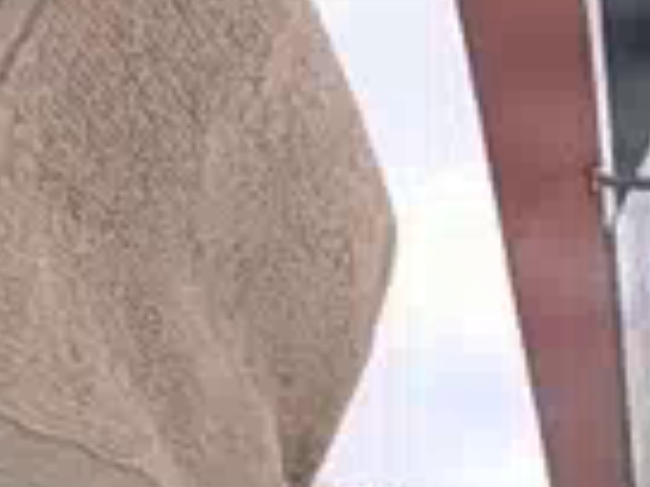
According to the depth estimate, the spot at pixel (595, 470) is 4.1 m from the camera.
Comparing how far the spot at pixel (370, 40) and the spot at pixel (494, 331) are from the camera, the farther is the spot at pixel (494, 331).
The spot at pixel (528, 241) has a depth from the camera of 3.1 m.
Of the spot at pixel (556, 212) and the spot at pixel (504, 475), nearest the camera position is the spot at pixel (504, 475).
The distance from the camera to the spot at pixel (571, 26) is 3.2 m.
